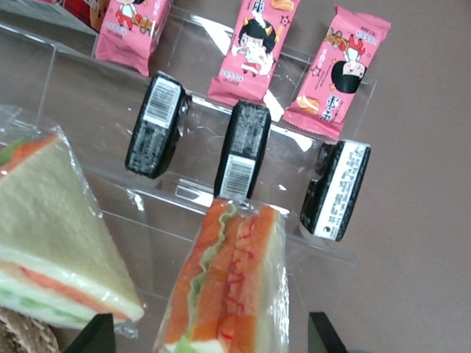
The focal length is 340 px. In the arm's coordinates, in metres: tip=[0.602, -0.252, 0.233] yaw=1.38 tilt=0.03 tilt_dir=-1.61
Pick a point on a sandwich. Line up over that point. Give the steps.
Sandwich: at (227, 296)
Spot straight below the gripper: (214, 316)
Offset right in the image ~ 0.007 m
Offset up in the image ~ 0.006 m
Image right, in the arm's axes = (cos(yaw), sin(yaw)) = (cos(1.38), sin(1.38)) = (0.190, 0.982)
Image up, in the arm's axes = (-sin(yaw), cos(yaw)) = (-0.982, 0.190)
Move = offset right * image right + offset up * image up = 0.007 * (0.190, 0.982) + 0.006 * (-0.982, 0.190) = (-0.005, 0.008) m
Goal = tip + move = (0.602, -0.252) + (-0.005, 0.008) = (0.597, -0.244) m
Length of the move = sqrt((-0.005)**2 + 0.008**2) = 0.009 m
Lined up before moving (within 0.02 m)? 0.009 < 0.02, so yes
